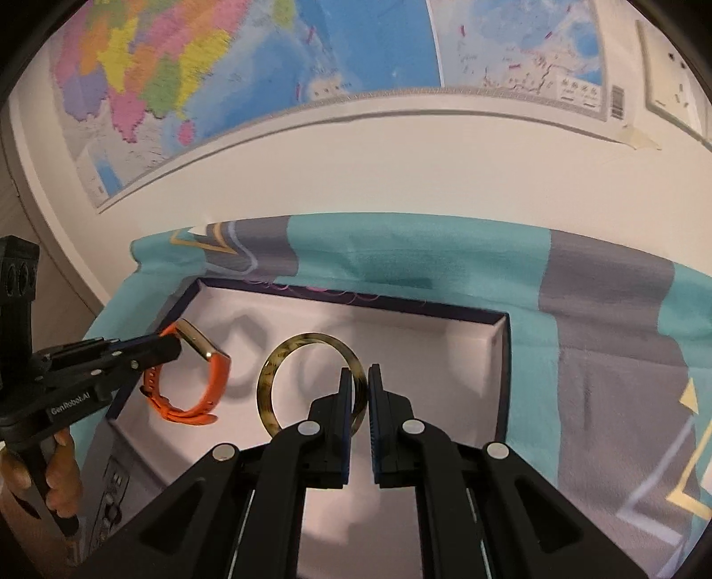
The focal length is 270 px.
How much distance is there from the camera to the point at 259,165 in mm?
243

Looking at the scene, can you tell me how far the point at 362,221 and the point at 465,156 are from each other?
11.2cm

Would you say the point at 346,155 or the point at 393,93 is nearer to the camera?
the point at 393,93

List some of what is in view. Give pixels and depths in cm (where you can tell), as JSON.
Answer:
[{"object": "watch", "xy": [218, 379], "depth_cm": 14.0}, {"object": "coloured wall map", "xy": [223, 67]}, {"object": "bangle", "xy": [267, 379]}]

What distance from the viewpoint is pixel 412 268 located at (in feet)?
0.819

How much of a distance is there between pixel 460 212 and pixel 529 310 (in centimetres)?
10.2

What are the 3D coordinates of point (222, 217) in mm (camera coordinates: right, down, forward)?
(-177, -120, 314)

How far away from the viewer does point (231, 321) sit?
0.246m

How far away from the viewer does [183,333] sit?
0.149 meters

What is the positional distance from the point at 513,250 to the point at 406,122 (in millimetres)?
138

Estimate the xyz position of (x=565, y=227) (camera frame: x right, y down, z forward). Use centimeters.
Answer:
(18.4, -7.1, 18.3)

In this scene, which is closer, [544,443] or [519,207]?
[544,443]

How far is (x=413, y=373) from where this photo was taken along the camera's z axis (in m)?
0.178

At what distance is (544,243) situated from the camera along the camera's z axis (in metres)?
0.188

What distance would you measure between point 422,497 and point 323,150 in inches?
9.90

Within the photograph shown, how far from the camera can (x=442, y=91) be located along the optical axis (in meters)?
0.146

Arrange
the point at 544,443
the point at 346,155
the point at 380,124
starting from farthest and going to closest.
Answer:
the point at 346,155 → the point at 380,124 → the point at 544,443

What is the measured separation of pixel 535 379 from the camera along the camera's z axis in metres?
0.151
